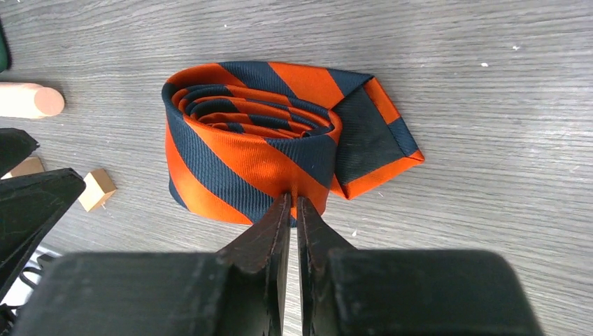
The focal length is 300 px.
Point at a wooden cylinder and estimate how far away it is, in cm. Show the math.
Position in the image: (29, 101)
Edges: (31, 118), (32, 83)
Span in the image = √((32 - 31)² + (118 - 83)²) = 35 px
Physical span ≈ 3.1 cm
Depth = focal length × physical span / span in the image = 300 × 3.1 / 35 = 26.6 cm
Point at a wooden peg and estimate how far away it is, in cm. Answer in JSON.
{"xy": [99, 190], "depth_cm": 28.0}
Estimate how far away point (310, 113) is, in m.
0.16
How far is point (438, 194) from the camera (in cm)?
15.6
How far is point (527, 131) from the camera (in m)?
0.13
